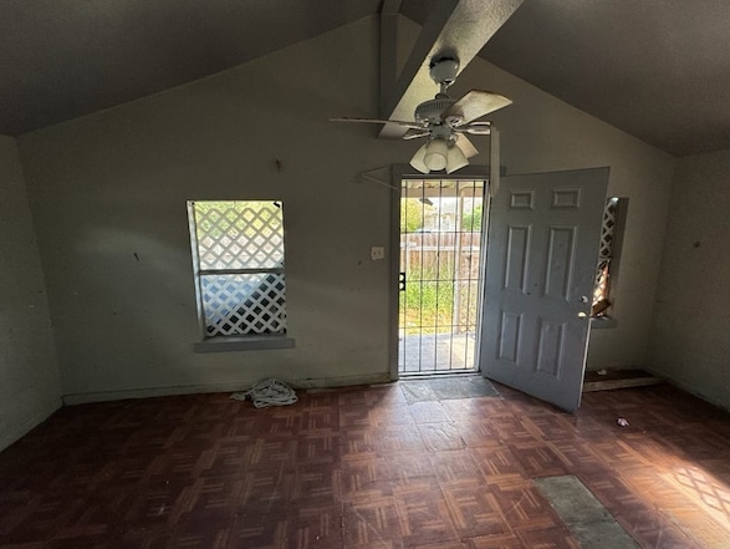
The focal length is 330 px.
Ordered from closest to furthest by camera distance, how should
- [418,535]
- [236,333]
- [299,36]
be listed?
[418,535] → [299,36] → [236,333]

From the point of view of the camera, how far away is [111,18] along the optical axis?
5.52 ft

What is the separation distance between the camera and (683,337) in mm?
3085

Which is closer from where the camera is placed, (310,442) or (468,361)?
(310,442)

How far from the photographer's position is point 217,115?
2655mm

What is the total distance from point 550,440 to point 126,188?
146 inches

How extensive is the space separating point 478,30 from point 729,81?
1.86 m

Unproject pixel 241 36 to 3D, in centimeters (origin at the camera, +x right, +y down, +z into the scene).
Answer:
(-82, -159, 226)

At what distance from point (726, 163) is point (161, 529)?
4.71 m

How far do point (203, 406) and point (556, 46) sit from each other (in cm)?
386

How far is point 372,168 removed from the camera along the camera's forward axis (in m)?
2.85

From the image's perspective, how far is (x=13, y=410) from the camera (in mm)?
2424

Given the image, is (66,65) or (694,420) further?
(694,420)

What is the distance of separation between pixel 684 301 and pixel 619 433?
5.20 ft

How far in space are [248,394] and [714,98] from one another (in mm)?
4140

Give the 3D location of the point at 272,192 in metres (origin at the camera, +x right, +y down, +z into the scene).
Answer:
(-0.77, -0.69, 2.80)

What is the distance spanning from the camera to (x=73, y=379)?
9.44ft

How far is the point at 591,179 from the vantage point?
2.42m

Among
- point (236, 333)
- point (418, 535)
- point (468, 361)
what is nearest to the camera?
point (418, 535)

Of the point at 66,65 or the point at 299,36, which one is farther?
the point at 299,36

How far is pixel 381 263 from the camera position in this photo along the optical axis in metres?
3.01

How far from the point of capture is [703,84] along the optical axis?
2.09 meters

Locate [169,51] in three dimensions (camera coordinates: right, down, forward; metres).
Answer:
(-1.23, -1.41, 2.14)
